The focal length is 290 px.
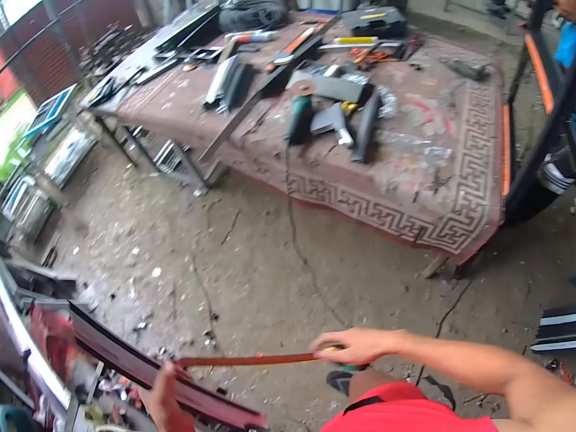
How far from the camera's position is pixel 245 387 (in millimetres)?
1279

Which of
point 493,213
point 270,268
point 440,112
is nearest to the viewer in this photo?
point 493,213

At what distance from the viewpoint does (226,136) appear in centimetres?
104.1

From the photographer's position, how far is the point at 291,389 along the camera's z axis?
49.78 inches

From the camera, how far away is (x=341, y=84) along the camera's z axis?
1.07 m

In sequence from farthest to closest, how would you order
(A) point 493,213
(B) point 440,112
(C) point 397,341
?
(B) point 440,112
(A) point 493,213
(C) point 397,341

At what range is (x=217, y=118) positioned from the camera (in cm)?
109.0

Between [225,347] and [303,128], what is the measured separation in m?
1.11

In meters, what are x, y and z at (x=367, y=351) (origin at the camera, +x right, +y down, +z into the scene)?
(0.129, 0.230, 0.440)

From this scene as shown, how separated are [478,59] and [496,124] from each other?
522mm

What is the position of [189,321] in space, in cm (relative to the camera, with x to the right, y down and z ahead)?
(-55.3, 56.7, 146.3)

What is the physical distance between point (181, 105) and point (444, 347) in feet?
4.30

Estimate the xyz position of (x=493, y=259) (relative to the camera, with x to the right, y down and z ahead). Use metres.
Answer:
(1.149, 0.247, 1.329)

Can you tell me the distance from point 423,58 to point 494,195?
0.80m

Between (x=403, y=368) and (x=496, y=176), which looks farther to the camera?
(x=403, y=368)

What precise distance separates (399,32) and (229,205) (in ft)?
4.63

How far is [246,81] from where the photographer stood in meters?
1.21

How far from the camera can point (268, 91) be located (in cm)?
112.5

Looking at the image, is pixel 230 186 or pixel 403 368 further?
pixel 230 186

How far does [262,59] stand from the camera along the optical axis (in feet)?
4.29

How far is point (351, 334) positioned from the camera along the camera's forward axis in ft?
1.57

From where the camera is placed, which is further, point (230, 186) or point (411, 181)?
point (230, 186)

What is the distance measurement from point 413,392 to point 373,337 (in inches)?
7.75
